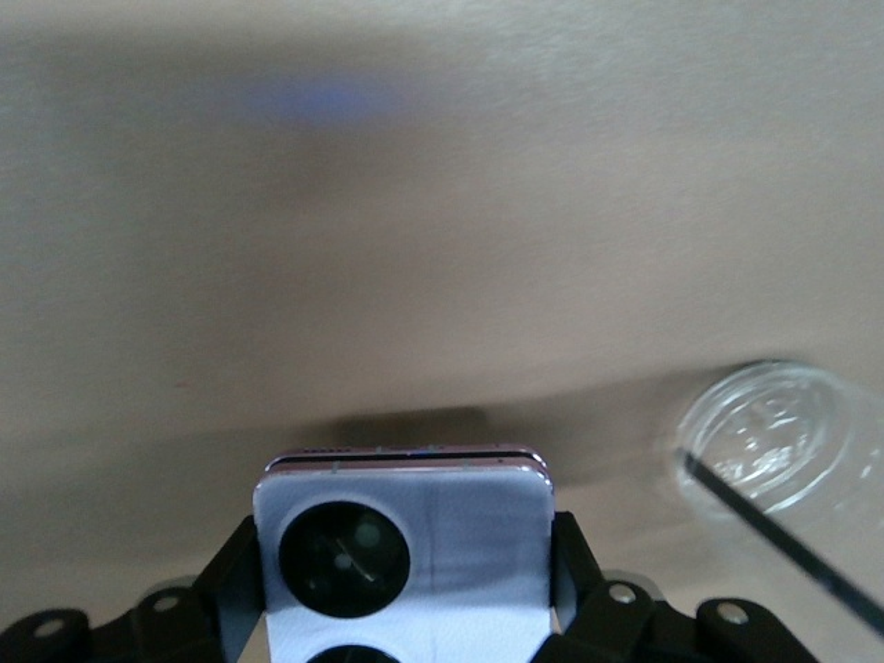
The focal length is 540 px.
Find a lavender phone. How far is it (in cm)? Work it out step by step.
Position in the image: (404, 546)
Edge pixels: (263, 553), (549, 553)
Apparent span = 549 - 263 = 286 px
Physical span ≈ 7.1 cm
Depth = focal length · physical span / apparent span = 540 · 7.1 / 286 = 13.4 cm
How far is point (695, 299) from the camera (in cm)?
15.1
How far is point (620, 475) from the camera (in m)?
0.177
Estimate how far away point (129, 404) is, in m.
0.142
